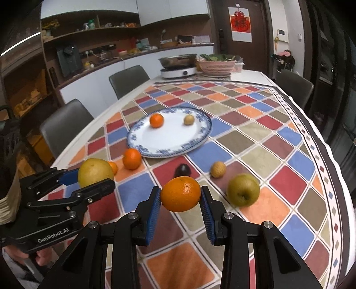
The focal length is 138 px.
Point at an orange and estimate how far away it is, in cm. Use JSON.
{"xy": [180, 193], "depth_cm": 10.1}
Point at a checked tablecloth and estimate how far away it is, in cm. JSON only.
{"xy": [289, 182], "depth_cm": 18.7}
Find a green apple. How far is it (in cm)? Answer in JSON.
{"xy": [244, 189], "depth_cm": 15.8}
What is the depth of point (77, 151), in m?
0.357
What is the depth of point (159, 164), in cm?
26.7
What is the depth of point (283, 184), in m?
0.188
